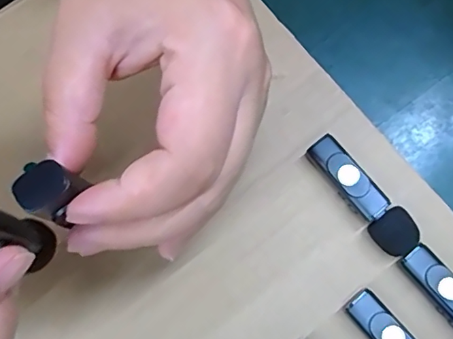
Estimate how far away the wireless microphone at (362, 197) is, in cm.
24.3
